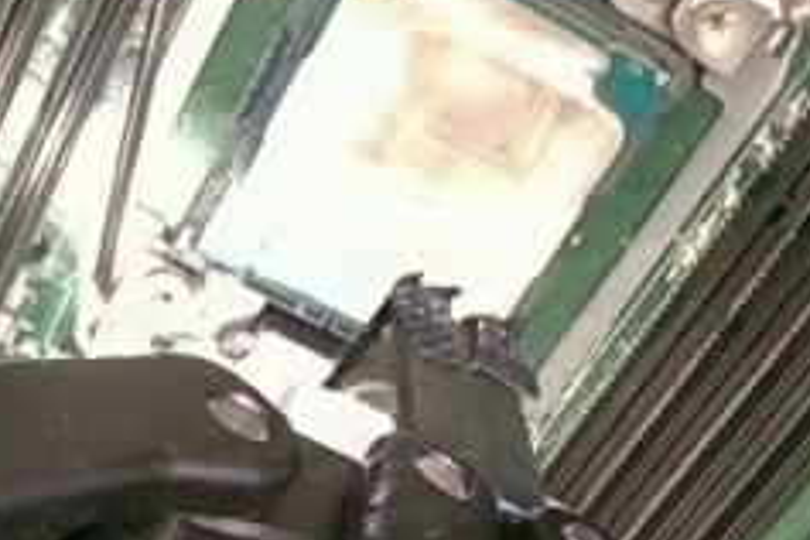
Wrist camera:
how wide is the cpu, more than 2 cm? yes
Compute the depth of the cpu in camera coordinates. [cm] about 18.1 cm
